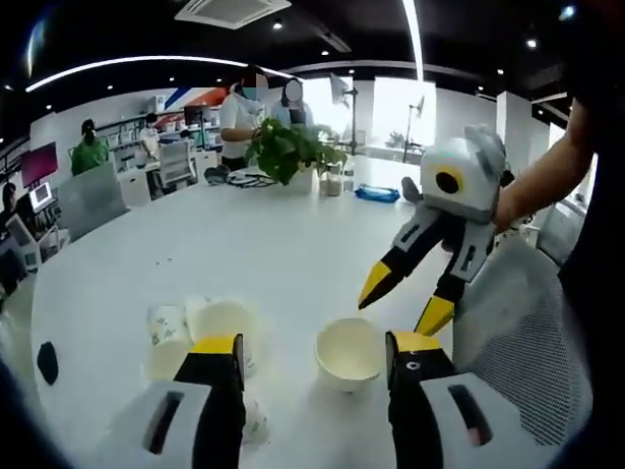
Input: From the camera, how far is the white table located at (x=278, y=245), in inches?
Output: 20.1 inches.
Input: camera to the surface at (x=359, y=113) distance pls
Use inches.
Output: 197.0 inches.
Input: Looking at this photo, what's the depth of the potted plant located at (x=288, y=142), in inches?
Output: 27.6 inches.
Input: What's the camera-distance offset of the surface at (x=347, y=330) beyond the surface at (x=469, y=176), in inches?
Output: 2.8 inches.
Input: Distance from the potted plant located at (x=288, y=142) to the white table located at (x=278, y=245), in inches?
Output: 15.5 inches.
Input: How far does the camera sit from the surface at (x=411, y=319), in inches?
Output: 12.1 inches.
